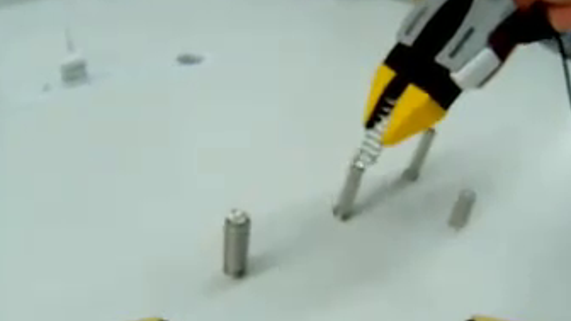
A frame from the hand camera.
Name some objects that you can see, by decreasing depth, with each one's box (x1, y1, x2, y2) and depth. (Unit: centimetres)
small white device: [59, 32, 90, 87], 36.1 cm
silver metal cylinder: [403, 129, 437, 182], 35.6 cm
silver metal cylinder: [449, 189, 476, 229], 31.6 cm
silver metal cylinder: [333, 160, 367, 221], 28.9 cm
silver metal cylinder: [223, 209, 252, 279], 20.0 cm

